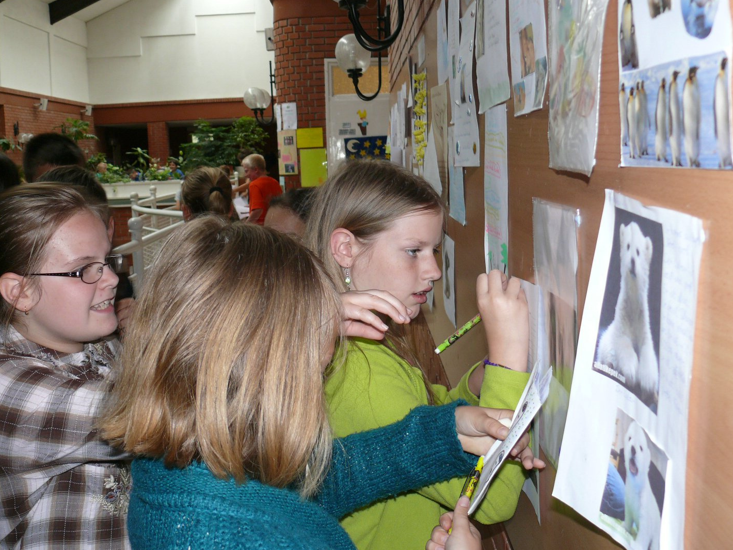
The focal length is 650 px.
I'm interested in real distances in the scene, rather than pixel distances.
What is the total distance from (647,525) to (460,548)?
14.3 inches

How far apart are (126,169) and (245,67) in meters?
4.59

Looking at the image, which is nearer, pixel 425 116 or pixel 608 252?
pixel 608 252

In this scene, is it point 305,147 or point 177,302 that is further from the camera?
point 305,147

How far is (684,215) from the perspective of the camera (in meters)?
0.55

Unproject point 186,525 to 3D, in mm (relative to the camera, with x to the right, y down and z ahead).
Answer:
(-243, 336, 869)

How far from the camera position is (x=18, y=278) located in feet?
5.10

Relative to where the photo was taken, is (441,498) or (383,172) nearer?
(441,498)

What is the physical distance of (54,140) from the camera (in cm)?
327

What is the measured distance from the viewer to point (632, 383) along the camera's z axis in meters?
0.66

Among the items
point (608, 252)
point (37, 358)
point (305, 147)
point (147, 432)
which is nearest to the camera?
point (608, 252)

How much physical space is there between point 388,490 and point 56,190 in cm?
114

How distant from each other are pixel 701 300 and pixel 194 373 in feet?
2.27

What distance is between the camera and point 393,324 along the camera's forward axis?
1.70 metres

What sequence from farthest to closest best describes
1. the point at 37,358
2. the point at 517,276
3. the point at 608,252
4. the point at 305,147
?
the point at 305,147 → the point at 37,358 → the point at 517,276 → the point at 608,252

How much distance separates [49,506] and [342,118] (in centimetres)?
640

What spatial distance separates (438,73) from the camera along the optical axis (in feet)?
6.84

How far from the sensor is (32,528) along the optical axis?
1.36m

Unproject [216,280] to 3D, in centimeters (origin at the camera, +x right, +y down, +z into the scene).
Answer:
(-23, 1, 99)

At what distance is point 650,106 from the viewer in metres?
0.58

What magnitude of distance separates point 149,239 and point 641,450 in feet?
15.2

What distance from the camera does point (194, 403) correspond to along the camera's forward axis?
0.96 metres

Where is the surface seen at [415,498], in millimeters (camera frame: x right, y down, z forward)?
(109, 492, 1431)
